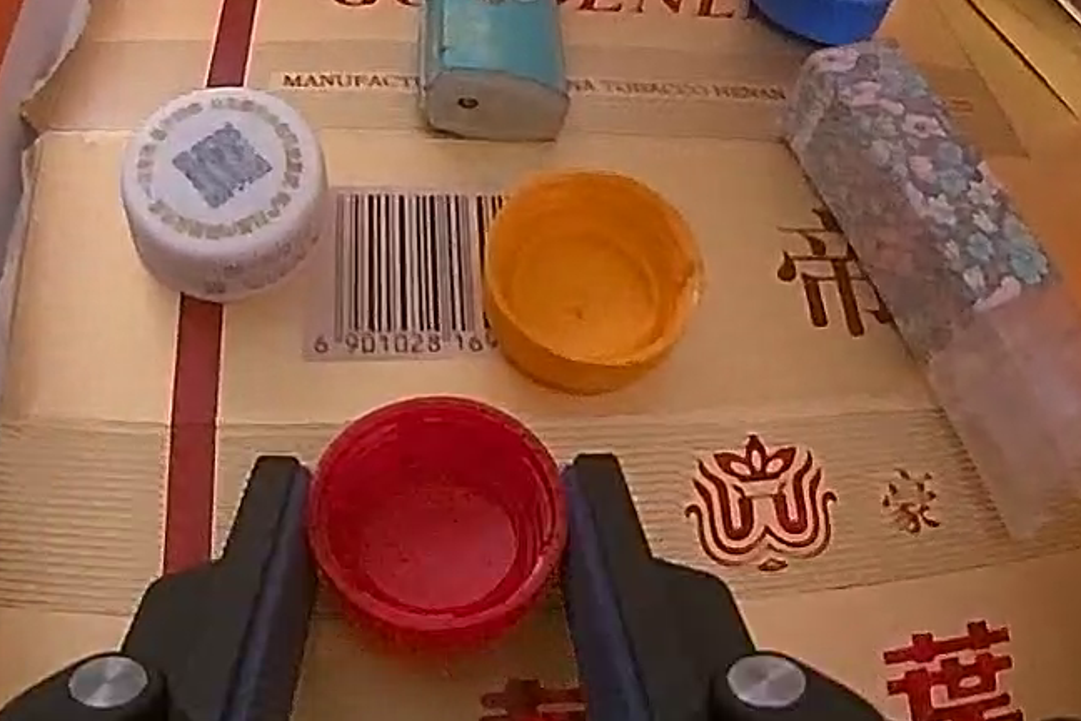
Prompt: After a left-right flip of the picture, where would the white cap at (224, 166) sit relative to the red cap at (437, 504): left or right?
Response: Right.

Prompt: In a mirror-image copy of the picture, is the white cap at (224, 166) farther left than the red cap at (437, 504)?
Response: No.

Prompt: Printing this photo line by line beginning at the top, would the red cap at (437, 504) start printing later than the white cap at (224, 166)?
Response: Yes.

